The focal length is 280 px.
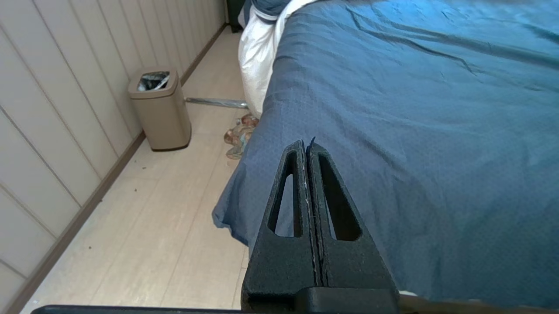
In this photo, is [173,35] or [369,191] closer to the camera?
[369,191]

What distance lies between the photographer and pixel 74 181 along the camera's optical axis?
3.444ft

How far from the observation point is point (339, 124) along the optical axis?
0.442 meters

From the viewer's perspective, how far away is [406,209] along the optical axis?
0.414 m

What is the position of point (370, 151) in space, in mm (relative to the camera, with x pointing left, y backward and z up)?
(-132, -419, 15)

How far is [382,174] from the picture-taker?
409 mm

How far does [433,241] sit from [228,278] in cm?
71.8

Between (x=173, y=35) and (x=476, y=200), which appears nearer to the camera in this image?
(x=476, y=200)

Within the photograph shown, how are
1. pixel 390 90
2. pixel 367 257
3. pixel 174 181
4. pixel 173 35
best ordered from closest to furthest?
pixel 367 257
pixel 390 90
pixel 174 181
pixel 173 35

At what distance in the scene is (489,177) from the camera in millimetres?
394

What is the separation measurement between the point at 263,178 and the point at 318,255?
35.8 centimetres

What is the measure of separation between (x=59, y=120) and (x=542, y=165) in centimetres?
124.1

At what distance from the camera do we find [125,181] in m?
1.228

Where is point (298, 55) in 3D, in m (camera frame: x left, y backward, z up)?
(-0.041, -0.618, 0.233)

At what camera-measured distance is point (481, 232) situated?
39.9cm

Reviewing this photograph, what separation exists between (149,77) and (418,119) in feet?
3.756

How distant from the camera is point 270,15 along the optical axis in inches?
37.29

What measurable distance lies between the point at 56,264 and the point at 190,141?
705mm

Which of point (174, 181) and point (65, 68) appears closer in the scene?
point (65, 68)

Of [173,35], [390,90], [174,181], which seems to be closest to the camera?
[390,90]

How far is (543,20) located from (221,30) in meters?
1.947

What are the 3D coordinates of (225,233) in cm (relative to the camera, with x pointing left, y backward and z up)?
(20.3, -105.7, -26.8)

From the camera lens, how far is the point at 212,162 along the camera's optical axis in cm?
129.2
